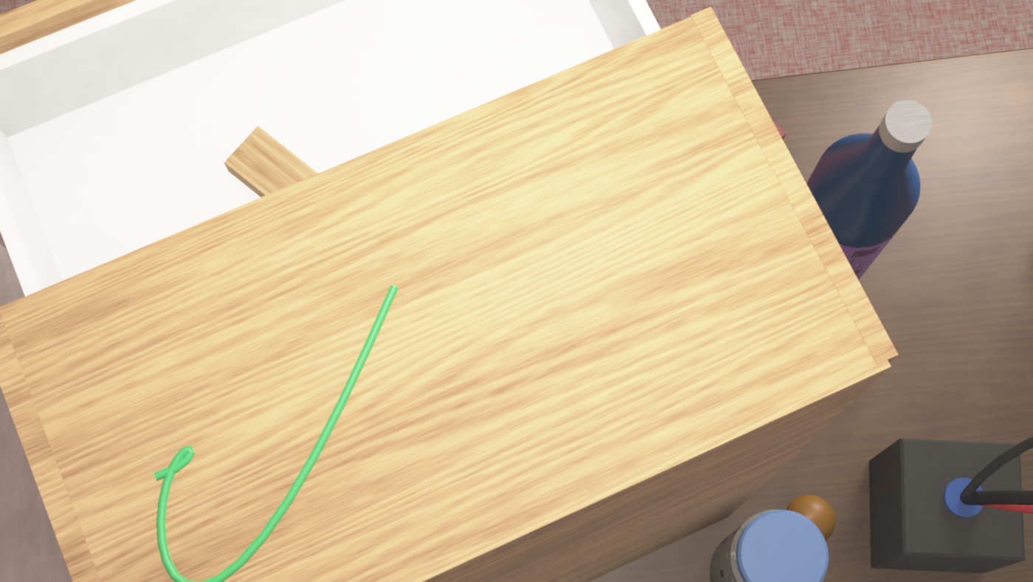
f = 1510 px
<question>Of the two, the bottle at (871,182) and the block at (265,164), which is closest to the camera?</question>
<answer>block</answer>
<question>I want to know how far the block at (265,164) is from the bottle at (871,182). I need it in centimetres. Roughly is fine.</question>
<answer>44</answer>
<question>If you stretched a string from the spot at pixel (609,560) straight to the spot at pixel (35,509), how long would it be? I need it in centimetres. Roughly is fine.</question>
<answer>70</answer>
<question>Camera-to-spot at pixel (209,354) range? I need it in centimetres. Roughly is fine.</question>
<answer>69</answer>
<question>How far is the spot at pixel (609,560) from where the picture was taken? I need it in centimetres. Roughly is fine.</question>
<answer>107</answer>
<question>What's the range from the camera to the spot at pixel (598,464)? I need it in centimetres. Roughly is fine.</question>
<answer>68</answer>
